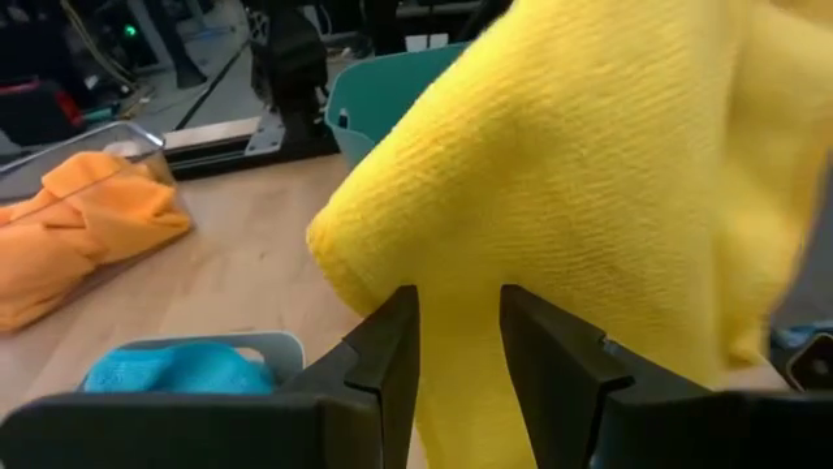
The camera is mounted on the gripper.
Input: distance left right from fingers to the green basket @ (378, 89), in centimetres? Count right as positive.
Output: -6.0
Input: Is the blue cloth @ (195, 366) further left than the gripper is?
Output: Yes
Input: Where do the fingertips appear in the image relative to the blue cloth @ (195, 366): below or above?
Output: Above
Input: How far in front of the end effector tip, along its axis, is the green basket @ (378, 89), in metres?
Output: 0.418
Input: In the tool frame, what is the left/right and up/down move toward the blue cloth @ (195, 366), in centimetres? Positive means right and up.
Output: (-13.7, -9.3)
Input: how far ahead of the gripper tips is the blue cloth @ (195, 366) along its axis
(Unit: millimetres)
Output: 101
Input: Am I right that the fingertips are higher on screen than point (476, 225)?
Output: No
